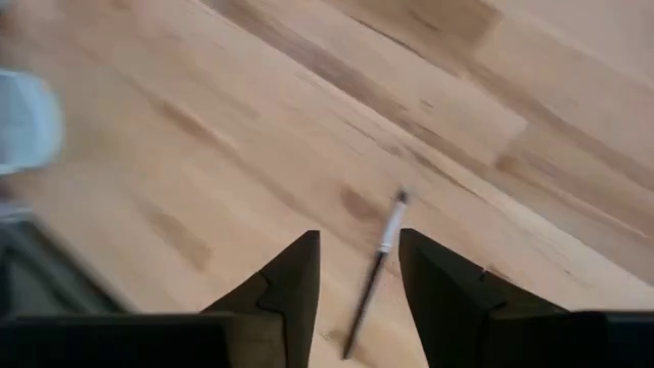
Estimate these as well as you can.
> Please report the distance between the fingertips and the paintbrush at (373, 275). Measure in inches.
About 6.1 inches.
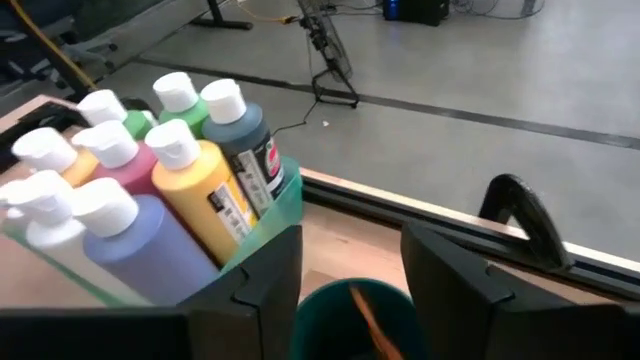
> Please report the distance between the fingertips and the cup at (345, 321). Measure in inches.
About 4.8 inches.
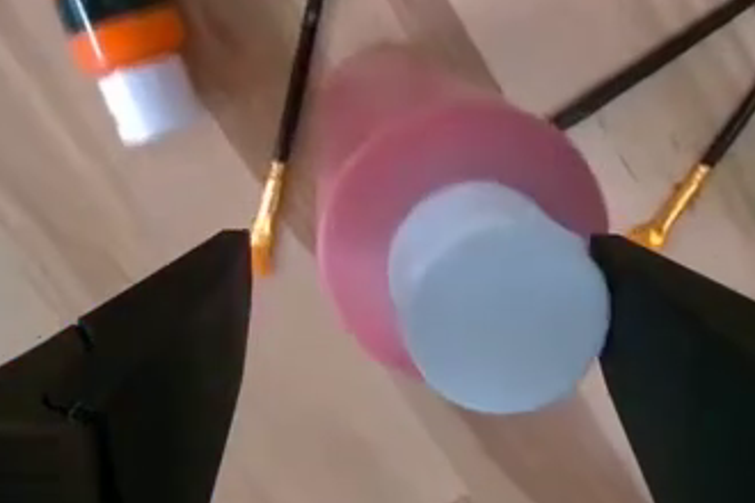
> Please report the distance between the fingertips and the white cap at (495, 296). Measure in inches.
About 0.6 inches.
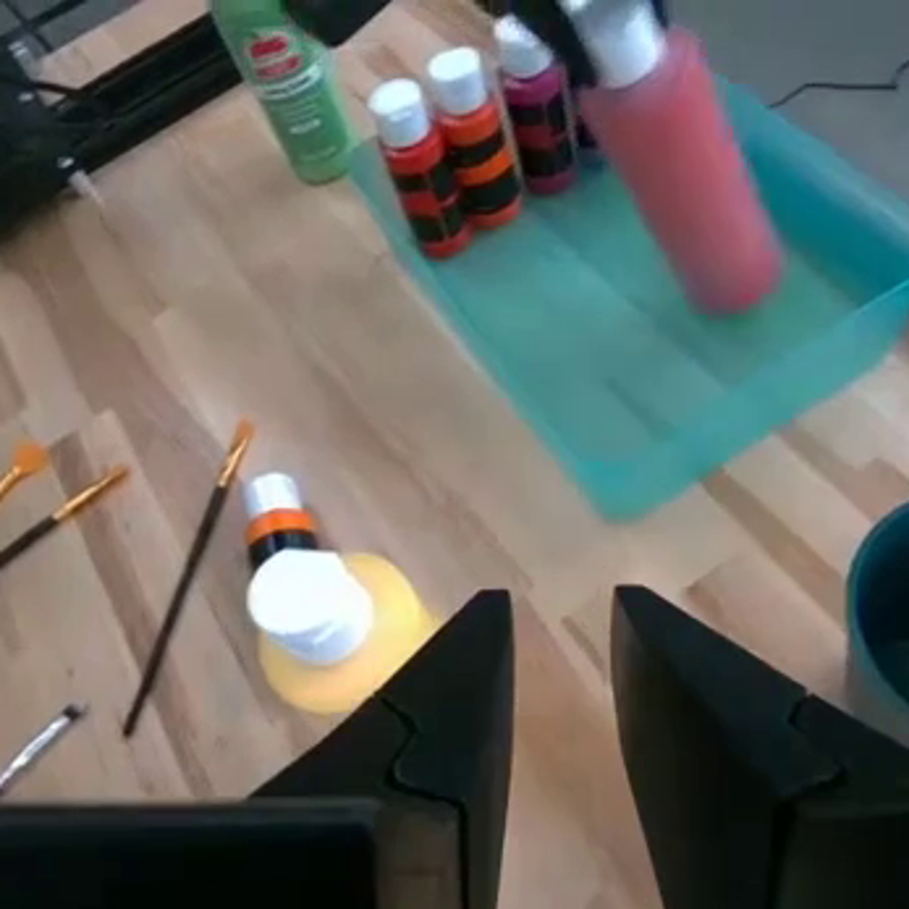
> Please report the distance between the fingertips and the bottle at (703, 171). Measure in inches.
About 11.3 inches.
